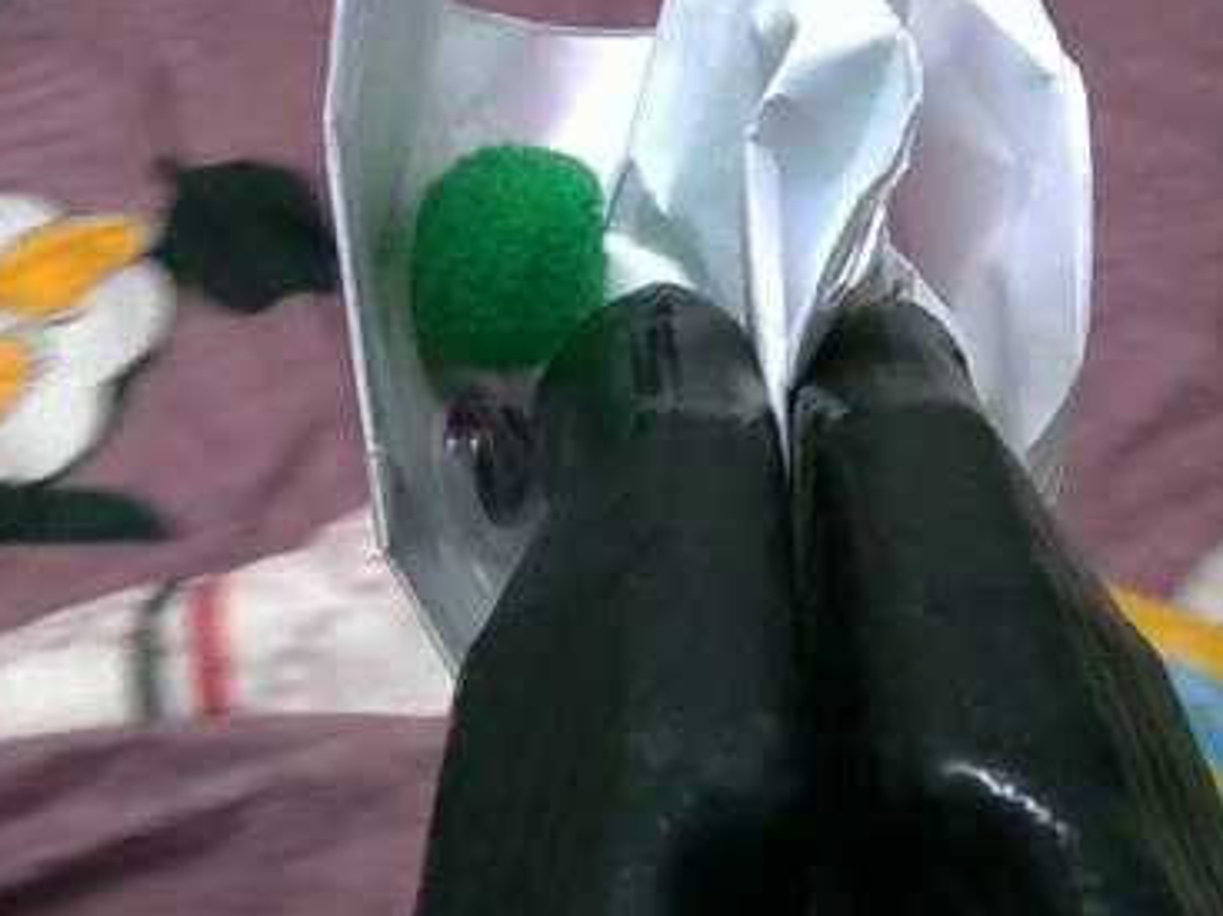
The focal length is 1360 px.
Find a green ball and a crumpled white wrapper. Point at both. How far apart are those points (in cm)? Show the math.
Green ball: pixel (501, 264), depth ≈ 10.3 cm
Crumpled white wrapper: pixel (874, 74), depth ≈ 8.8 cm
Difference in the image plane ≈ 2.8 cm
Depth difference = 10.3 − 8.8 = 1.5 cm
Distance = √(difference in the image plane² + depth difference²) = √(2.8² + 1.5²) = 3.2 cm
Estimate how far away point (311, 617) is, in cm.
39.2
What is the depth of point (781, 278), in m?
0.09
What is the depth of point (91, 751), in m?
0.36
